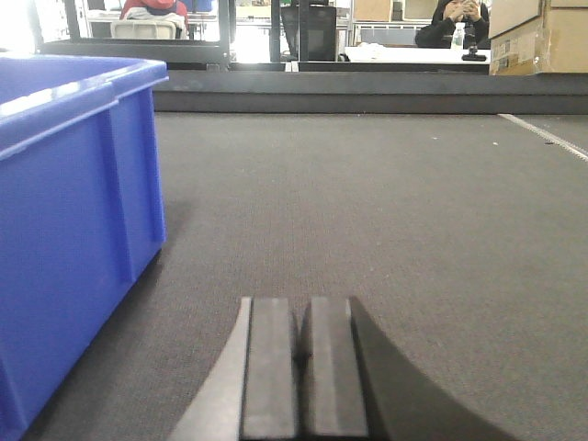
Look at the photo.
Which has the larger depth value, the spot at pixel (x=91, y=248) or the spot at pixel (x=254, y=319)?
spot at pixel (x=91, y=248)

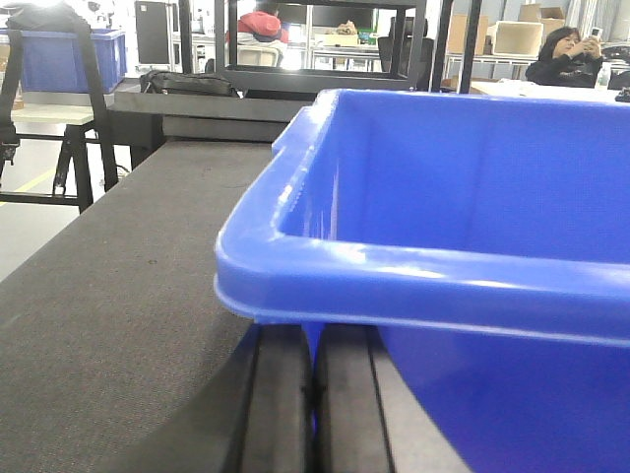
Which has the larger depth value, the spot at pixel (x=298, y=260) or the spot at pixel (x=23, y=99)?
spot at pixel (x=23, y=99)

